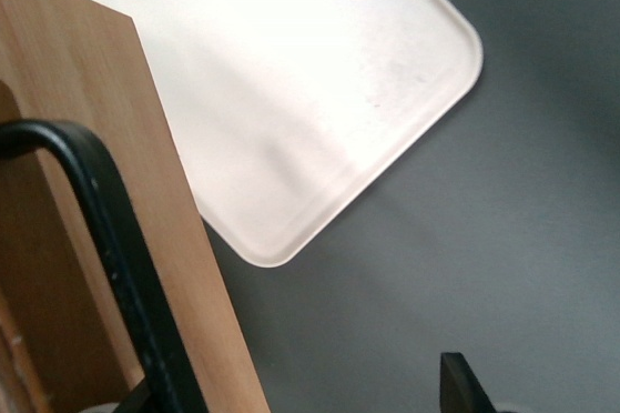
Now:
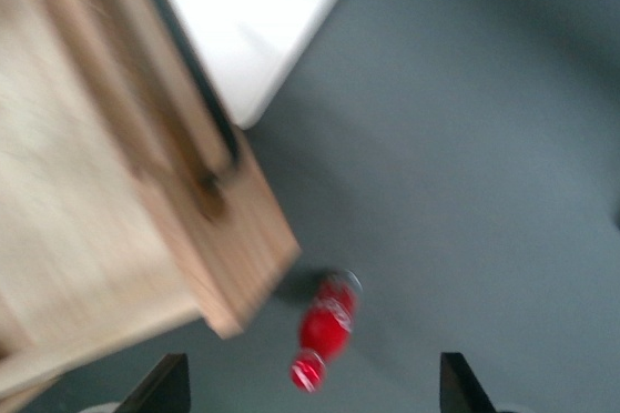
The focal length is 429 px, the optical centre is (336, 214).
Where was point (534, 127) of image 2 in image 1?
out of view
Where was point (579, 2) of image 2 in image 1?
out of view
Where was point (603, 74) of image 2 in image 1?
out of view
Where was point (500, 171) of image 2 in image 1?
[607, 389]
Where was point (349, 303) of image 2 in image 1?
out of view
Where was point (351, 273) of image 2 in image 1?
out of view
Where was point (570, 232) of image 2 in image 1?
out of view
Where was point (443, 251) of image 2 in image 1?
out of view
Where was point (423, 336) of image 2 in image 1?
out of view
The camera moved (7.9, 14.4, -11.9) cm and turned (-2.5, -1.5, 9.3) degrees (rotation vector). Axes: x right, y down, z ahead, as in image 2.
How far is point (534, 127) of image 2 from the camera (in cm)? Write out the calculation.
Same point in image 1: out of view, so can't triangulate
Depth by eye ≈ 46.7 cm
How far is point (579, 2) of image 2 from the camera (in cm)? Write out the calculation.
Same point in image 1: out of view, so can't triangulate
Depth by eye ≈ 42.9 cm
